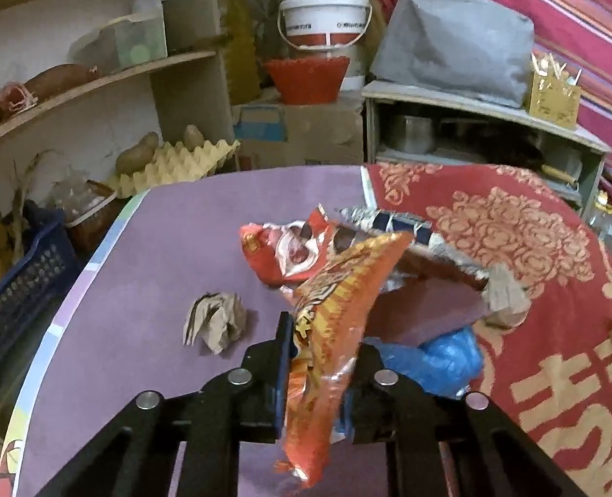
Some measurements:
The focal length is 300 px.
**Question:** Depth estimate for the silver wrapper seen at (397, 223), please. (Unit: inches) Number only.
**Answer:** 8

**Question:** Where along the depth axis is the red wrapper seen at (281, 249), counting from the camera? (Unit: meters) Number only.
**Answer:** 0.22

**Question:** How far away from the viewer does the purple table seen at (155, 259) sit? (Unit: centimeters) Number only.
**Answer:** 31

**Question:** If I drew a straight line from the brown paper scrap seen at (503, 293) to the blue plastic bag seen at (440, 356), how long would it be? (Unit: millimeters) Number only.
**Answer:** 91

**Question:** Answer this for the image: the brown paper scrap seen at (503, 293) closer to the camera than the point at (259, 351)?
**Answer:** nope

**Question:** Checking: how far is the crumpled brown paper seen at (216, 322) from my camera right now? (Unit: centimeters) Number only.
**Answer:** 21

